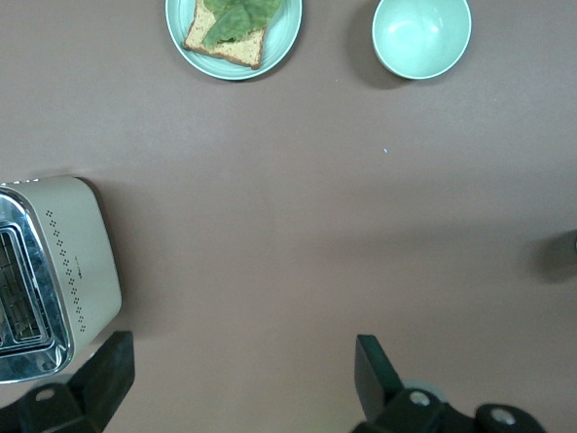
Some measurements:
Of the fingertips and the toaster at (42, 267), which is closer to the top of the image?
The toaster at (42, 267).
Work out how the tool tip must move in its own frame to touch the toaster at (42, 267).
26 cm left / 3 cm down / 28 cm forward.
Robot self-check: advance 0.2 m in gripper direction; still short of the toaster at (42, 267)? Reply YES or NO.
YES.
